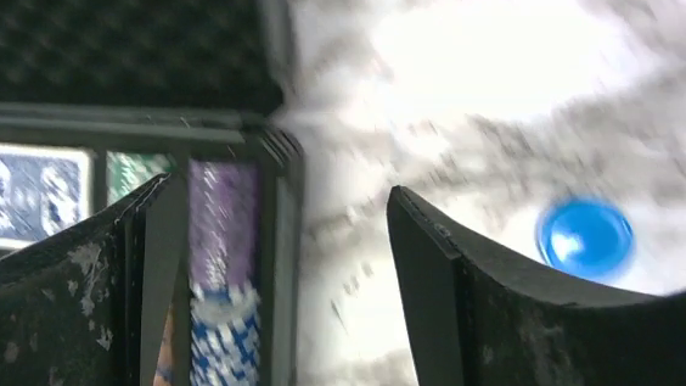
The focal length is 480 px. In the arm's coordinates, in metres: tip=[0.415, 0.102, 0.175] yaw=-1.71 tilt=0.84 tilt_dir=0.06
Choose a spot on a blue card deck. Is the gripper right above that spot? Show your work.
Blue card deck: at (27, 193)
Spot straight below the gripper: (349, 153)
Offset right in the picture ≈ -0.191 m
Offset up in the picture ≈ -0.020 m
Picture right, in the arm's axes = (cos(yaw), sin(yaw)) = (cos(-1.71), sin(-1.71)) = (-0.139, -0.990)
Picture up, in the arm's axes = (-sin(yaw), cos(yaw)) = (0.990, -0.139)
Move = offset right * picture right + offset up * picture up = -0.191 * (-0.139, -0.990) + (-0.020) * (0.990, -0.139) = (0.007, 0.192) m
Goal = tip + move = (0.415, 0.102) + (0.007, 0.192) = (0.422, 0.294) m
Length of the move = sqrt(0.007^2 + 0.192^2) = 0.192 m
Lined up (within 0.02 m)? 0.192 >= 0.02, so no
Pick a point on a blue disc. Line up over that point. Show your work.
Blue disc: at (584, 235)
Spot straight below the gripper: (349, 153)
Offset right in the picture ≈ 0.139 m
Offset up in the picture ≈ -0.048 m
Picture right, in the arm's axes = (cos(yaw), sin(yaw)) = (cos(-1.71), sin(-1.71)) = (-0.139, -0.990)
Picture up, in the arm's axes = (-sin(yaw), cos(yaw)) = (0.990, -0.139)
Move = offset right * picture right + offset up * picture up = 0.139 * (-0.139, -0.990) + (-0.048) * (0.990, -0.139) = (-0.067, -0.131) m
Goal = tip + move = (0.415, 0.102) + (-0.067, -0.131) = (0.348, -0.029) m
Length of the move = sqrt((-0.067)^2 + (-0.131)^2) = 0.147 m
Already lined up (within 0.02 m)? 0.147 >= 0.02, so no
